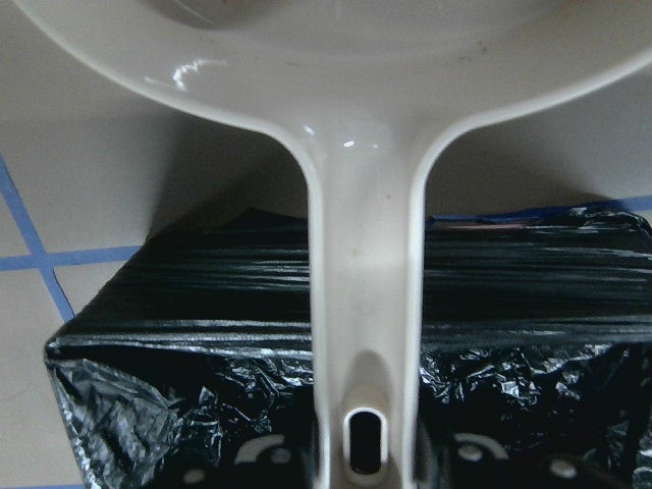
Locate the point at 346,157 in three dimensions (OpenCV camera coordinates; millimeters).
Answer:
(5, -23, 123)

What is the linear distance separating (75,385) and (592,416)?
0.955 ft

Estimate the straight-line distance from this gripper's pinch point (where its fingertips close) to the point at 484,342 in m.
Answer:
0.067

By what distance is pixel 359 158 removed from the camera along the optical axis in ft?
0.405

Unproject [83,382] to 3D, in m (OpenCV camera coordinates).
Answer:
(-0.109, 0.061, 0.211)

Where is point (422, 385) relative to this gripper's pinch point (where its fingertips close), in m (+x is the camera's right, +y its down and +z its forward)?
(0.054, 0.039, 0.168)

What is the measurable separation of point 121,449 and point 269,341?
101 millimetres

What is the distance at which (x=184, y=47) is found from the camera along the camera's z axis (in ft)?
0.562

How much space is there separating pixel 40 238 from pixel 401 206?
25.8 centimetres

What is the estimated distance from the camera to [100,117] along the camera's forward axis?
9.99 inches

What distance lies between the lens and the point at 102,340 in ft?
0.651

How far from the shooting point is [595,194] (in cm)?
27.5

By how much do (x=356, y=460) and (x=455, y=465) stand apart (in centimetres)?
4.1

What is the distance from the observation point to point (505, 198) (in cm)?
27.6

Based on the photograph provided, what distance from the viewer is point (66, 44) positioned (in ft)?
0.539

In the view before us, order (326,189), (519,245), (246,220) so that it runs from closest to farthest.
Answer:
(326,189) → (519,245) → (246,220)

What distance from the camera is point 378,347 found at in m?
0.132

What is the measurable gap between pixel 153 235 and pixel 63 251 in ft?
0.195

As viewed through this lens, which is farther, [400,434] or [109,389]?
[109,389]

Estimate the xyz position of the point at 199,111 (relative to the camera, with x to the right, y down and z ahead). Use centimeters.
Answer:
(-4.6, -4.9, 17.1)

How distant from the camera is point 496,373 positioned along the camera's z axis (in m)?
0.320

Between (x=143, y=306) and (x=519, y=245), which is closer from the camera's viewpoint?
(x=143, y=306)

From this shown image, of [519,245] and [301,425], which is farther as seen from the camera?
[519,245]

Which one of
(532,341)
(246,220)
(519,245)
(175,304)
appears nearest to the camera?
(532,341)

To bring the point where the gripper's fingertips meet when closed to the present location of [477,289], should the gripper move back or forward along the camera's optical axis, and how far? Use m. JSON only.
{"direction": "forward", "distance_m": 0.055}

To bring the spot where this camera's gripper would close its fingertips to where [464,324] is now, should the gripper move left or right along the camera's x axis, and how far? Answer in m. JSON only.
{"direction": "right", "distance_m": 0.045}

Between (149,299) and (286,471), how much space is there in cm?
13.7
